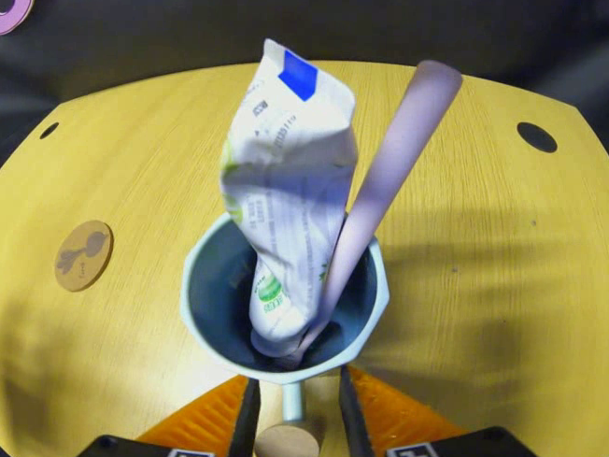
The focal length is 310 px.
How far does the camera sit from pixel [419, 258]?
19.7cm

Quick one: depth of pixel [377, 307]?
9.0cm

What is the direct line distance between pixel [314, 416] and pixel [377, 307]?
12.1cm

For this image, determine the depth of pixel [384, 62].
36.1cm

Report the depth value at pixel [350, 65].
35.8cm

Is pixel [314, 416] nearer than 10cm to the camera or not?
No

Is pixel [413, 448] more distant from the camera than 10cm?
No

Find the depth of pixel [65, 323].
20.5cm

